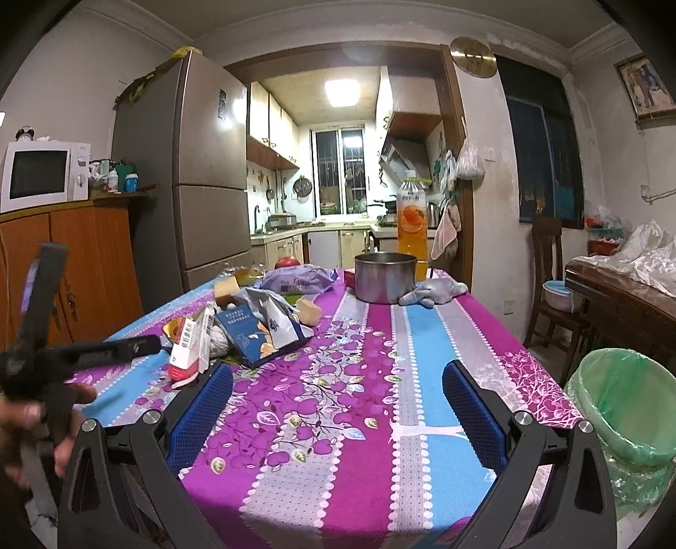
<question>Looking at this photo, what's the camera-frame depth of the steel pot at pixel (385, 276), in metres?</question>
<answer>0.509 metres</answer>
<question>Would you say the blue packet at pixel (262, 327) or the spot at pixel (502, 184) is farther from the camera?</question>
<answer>The spot at pixel (502, 184)</answer>
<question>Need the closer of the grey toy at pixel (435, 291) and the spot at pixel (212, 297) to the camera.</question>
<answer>The grey toy at pixel (435, 291)</answer>
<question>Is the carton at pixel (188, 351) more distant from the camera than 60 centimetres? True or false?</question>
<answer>False</answer>
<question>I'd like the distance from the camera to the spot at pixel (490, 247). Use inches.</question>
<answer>54.6 inches</answer>
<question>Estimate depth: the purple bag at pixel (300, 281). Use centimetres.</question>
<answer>60.5 centimetres</answer>
